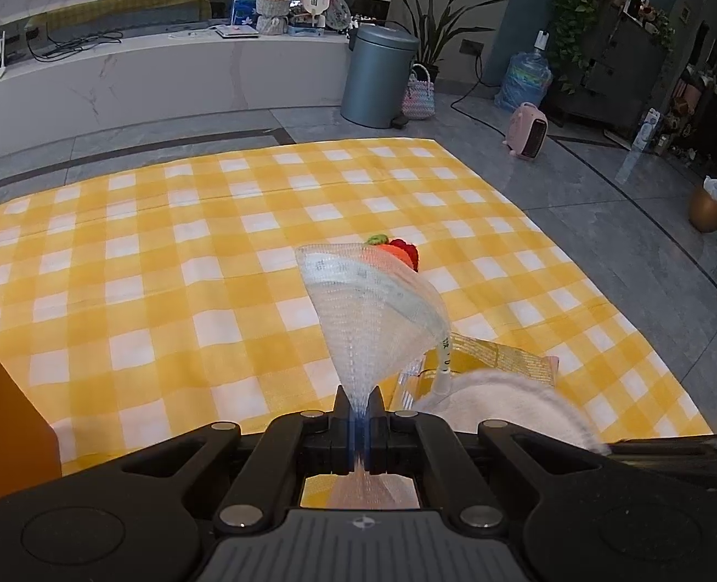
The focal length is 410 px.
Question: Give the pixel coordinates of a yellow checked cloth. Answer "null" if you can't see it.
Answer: (142, 240)

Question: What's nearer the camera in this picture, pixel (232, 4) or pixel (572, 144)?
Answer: Pixel (232, 4).

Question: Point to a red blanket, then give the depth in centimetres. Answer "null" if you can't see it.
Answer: null

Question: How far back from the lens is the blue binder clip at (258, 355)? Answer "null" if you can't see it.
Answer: null

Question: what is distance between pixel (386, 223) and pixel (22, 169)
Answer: 135.6 cm.

